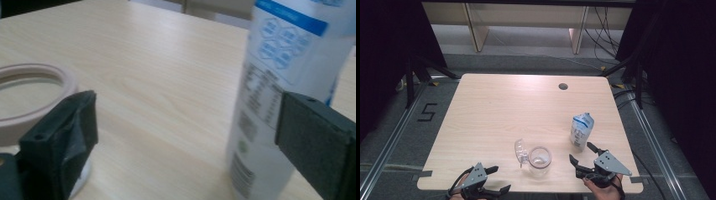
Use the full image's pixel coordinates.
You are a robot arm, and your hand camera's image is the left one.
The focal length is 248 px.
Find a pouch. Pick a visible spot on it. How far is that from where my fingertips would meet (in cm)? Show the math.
Where the fingertips would meet: pixel (182, 101), depth ~ 11.2 cm
Pouch: pixel (287, 71), depth ~ 14.2 cm
Forward = object depth - fingertip depth = 14.2 - 11.2 = 3.0 cm
Right of the fingertips ~ 6.2 cm
Down from the fingertips ~ -1.6 cm
Total distance = sqrt(forward**2 + right**2 + down**2) = sqrt(3.0**2 + 6.2**2 + (-1.6)**2) = 7.1 cm
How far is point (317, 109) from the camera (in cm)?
7.9
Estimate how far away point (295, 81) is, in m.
0.136
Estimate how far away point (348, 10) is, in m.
0.114
